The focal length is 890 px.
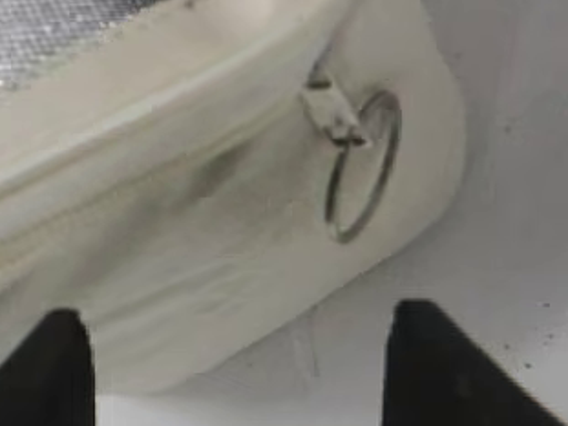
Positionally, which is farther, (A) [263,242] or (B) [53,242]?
(A) [263,242]

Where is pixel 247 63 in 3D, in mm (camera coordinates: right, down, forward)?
(-5, -20, 121)

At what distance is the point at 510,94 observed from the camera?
0.231 meters

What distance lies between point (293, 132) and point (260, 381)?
0.100 m

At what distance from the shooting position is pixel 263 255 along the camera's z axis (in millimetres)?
180

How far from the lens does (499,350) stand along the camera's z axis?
0.712ft

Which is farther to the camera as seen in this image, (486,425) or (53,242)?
(53,242)

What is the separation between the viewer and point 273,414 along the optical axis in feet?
0.745

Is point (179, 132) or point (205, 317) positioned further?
point (205, 317)

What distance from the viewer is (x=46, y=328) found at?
0.109 metres

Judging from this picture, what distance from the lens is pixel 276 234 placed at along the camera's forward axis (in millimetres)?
175

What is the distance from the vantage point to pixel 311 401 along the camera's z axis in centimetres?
22.5

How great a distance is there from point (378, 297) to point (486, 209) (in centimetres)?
3.5

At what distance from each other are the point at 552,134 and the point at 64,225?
138mm

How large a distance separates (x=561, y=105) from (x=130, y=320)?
4.84 inches

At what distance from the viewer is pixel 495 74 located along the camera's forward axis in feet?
0.767

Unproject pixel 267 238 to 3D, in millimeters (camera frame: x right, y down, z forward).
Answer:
(-3, 5, 174)
